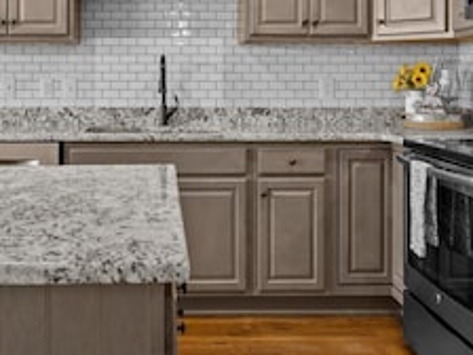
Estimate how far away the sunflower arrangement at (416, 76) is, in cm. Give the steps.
Edges: (393, 76), (434, 76)
True size: about 22.5 cm
Apparent size = 434 - 393 = 41 px
Focal length: about 750 px
Depth = focal length * true size / apparent size = 750 * 22.5 / 41 = 411.6 cm
